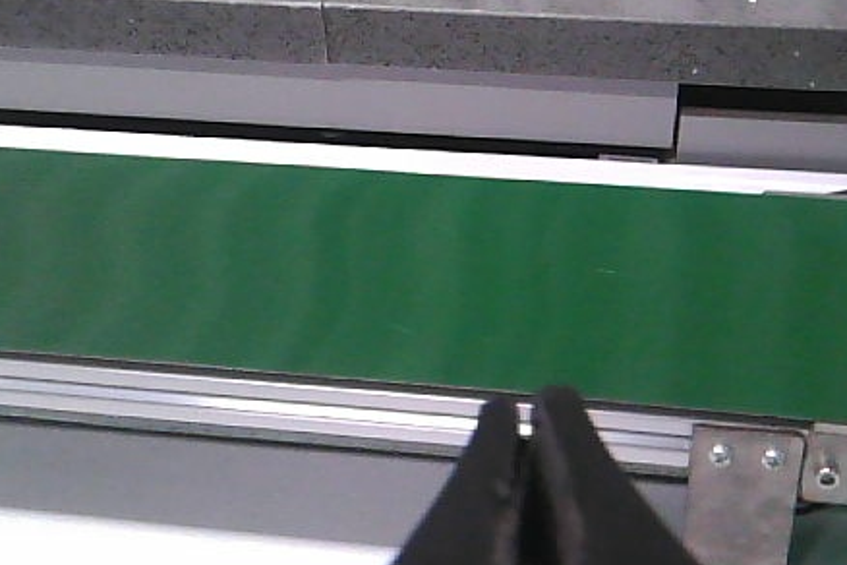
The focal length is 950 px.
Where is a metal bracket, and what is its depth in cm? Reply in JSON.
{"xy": [743, 498], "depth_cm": 30.0}
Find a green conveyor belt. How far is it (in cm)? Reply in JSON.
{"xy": [430, 269], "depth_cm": 36.3}
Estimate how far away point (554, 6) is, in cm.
57.6
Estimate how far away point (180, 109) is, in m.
0.64
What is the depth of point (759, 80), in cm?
56.2
